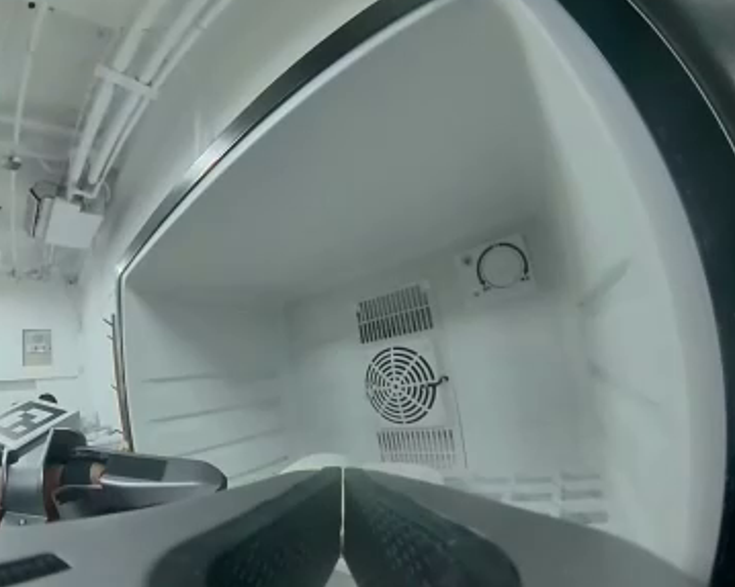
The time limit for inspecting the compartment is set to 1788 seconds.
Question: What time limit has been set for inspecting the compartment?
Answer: The time limit has been set to 1788 seconds.

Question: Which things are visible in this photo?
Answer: The photo shows an open, empty, refrigerator-like compartment with vents on its back wall, the gripper's fingers, overhead pipes and part of a room.

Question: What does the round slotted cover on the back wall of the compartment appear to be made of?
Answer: Moulded plastic.

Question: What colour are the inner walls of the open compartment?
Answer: The inner walls of the compartment are white.

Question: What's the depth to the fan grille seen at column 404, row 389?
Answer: 11.7 inches

